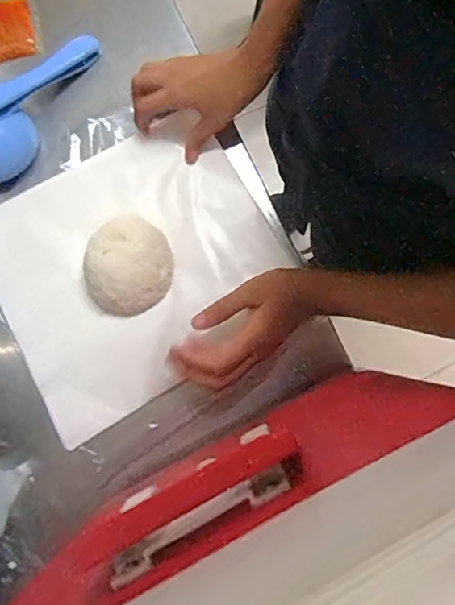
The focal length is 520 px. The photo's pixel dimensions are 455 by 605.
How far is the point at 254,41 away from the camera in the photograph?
16.81 inches

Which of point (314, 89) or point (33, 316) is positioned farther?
point (33, 316)

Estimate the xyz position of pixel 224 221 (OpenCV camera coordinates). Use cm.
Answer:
(-0.3, -8.8, 54.5)

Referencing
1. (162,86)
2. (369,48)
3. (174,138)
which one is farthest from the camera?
(174,138)

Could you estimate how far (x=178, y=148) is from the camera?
1.751 ft

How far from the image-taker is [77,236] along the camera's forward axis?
0.55 meters

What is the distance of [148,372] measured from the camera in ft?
1.78

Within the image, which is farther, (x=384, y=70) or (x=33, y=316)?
(x=33, y=316)

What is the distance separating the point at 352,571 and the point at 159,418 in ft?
1.19

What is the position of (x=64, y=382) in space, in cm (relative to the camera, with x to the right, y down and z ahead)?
(-15.8, 7.1, 54.5)

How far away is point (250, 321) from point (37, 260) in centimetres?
24.6

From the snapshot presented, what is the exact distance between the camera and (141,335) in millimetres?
551

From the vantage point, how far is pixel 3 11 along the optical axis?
549mm

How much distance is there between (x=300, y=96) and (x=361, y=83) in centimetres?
5.5

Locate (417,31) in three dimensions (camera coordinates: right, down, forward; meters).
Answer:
(0.153, -0.217, 0.381)

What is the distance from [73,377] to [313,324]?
240 millimetres

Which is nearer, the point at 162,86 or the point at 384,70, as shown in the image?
the point at 384,70

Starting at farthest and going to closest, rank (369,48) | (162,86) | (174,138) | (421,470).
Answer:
(174,138) > (162,86) > (369,48) > (421,470)

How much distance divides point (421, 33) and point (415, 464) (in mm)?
334

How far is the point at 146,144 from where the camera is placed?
0.54 metres

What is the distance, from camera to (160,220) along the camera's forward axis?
0.55 metres

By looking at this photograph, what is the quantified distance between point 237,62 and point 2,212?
0.29m

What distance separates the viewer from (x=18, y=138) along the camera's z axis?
1.730 ft
